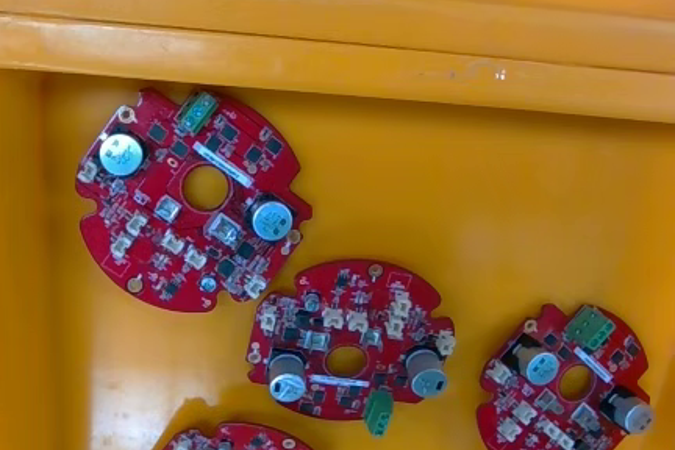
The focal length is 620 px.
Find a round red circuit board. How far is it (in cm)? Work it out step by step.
Pixel: (385, 314)
Edge pixels: (256, 313), (441, 365)
Size in pixels = √((441 − 256)² + (365 − 313)²) = 192 px
Actual size ≈ 8.6 cm
Depth = focal length × actual size ÷ size in pixels = 620 × 8.6 ÷ 192 = 27.8 cm
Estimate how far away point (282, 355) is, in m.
0.278
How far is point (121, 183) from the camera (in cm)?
24.5
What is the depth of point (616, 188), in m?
0.273
